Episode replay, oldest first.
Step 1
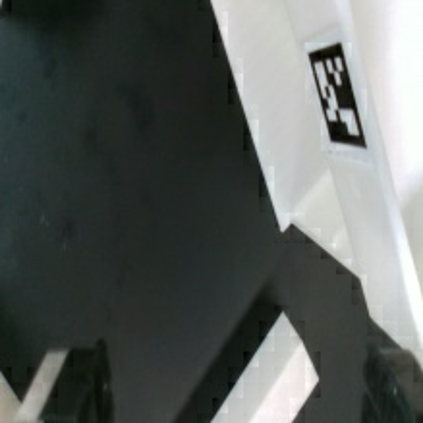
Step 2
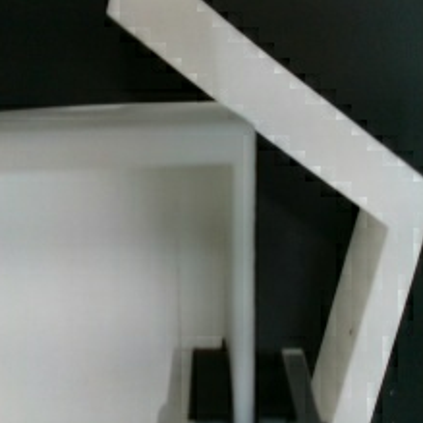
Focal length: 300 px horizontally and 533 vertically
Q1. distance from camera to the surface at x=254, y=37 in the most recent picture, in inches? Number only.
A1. 6.7

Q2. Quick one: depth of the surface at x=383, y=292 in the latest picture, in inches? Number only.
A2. 6.3

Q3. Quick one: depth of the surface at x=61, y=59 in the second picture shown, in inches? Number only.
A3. 6.6

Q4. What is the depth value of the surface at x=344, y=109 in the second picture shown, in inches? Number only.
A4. 7.0

